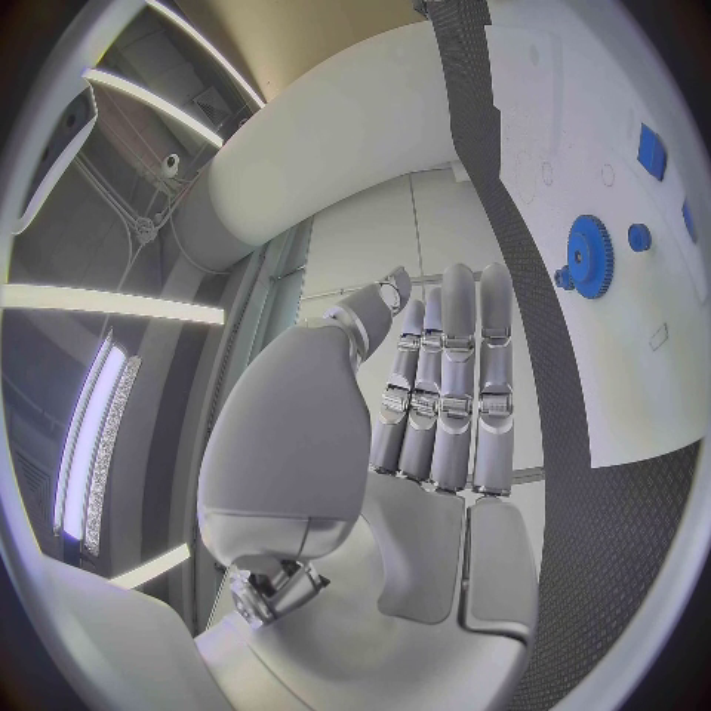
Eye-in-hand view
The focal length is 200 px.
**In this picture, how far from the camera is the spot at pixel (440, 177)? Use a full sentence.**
The z-distance from the camera to the spot at pixel (440, 177) is 1.41m.

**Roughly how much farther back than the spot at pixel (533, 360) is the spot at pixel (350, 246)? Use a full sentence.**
The additional distance from the camera to the spot at pixel (350, 246), beyond the spot at pixel (533, 360), is 1.22m.

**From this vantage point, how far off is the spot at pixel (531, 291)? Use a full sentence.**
In this image, the depth of the spot at pixel (531, 291) is roughly 0.25m.

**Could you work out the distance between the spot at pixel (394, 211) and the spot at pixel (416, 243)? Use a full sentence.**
The distance separating the spot at pixel (394, 211) and the spot at pixel (416, 243) is roughly 0.37m.

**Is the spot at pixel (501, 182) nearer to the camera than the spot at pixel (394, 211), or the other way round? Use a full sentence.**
Between the spot at pixel (394, 211) and the spot at pixel (501, 182), the one that comes first in depth is the spot at pixel (501, 182).

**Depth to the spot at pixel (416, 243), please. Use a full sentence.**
The distance between the lens and the spot at pixel (416, 243) is 1.28m.

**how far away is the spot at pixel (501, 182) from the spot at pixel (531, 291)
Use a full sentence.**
The 3D distance between the spot at pixel (531, 291) and the spot at pixel (501, 182) comes to 0.17m.

